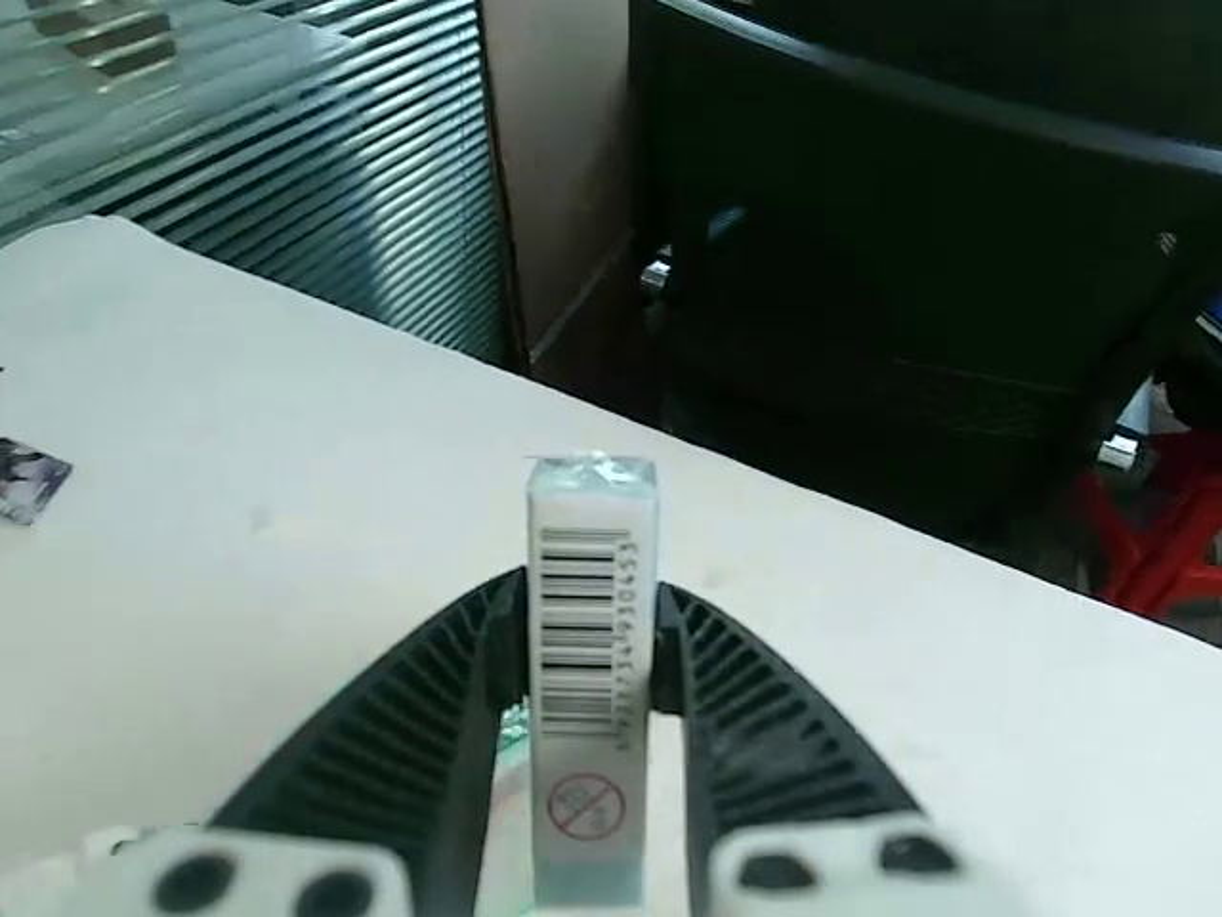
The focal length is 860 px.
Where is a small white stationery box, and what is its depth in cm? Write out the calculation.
Position in the image: (592, 575)
Edges: (529, 684), (650, 684)
Size in pixels = 650 − 529 = 121 px
Real size ≈ 1.8 cm
Depth = focal length × real size ÷ size in pixels = 860 × 1.8 ÷ 121 = 12.8 cm
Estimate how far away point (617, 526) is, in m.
0.12
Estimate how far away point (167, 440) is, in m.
0.55
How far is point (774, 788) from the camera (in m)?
0.09
